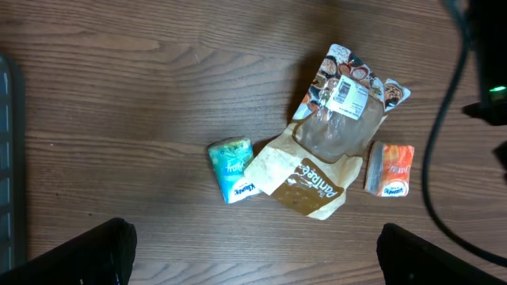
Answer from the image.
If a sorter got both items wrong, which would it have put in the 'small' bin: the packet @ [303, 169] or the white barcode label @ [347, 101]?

The packet

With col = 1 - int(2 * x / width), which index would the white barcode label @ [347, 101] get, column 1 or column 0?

Column 0

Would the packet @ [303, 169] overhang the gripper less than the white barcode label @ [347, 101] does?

No

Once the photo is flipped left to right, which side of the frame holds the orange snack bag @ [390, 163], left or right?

Left

